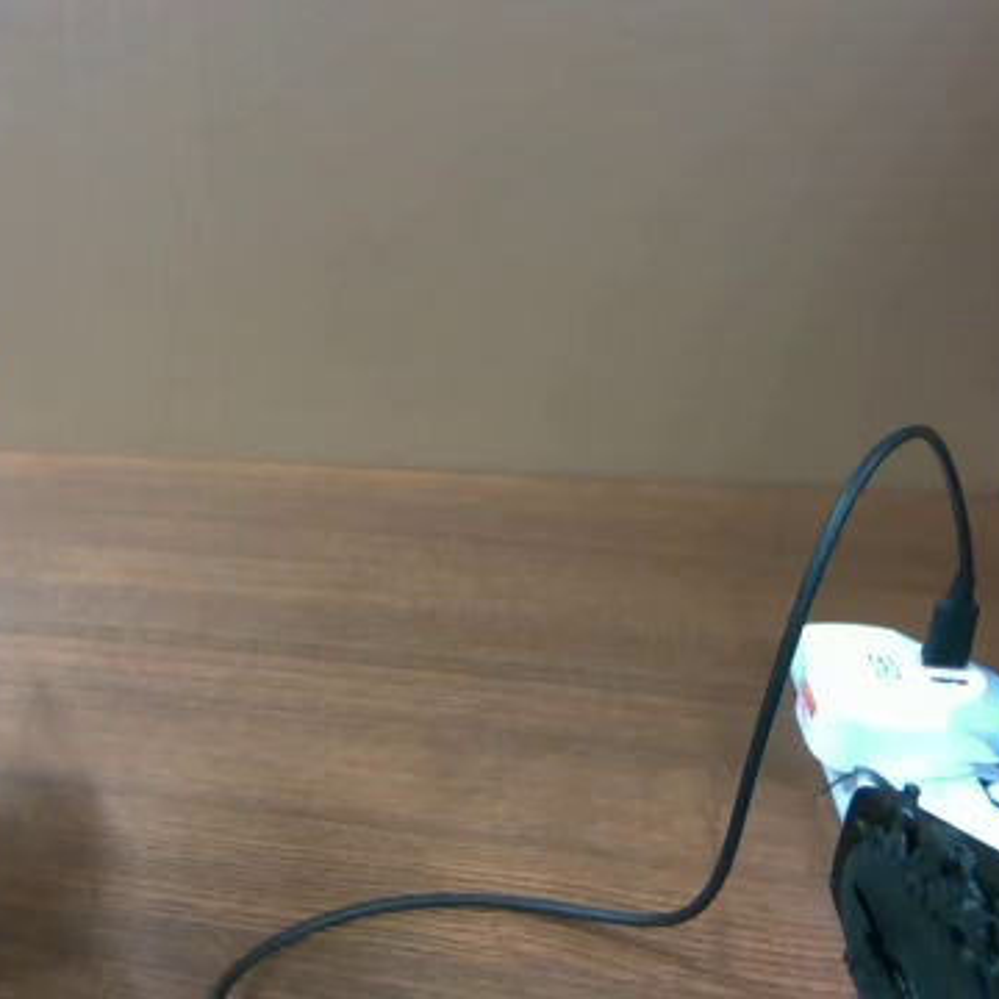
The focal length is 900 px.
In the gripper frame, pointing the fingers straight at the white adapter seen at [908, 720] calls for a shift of 17.6 cm right and 13.1 cm down.
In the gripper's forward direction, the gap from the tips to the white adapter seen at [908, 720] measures 18.3 cm.
